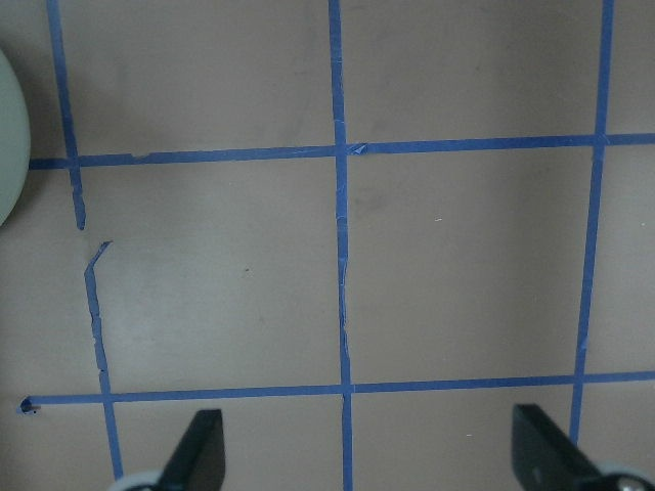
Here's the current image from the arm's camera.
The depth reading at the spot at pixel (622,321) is 0.468m.
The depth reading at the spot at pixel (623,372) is 0.480m.
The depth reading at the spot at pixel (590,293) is 0.461m.
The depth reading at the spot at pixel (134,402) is 0.482m.
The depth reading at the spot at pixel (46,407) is 0.481m.
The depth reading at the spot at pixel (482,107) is 0.422m.
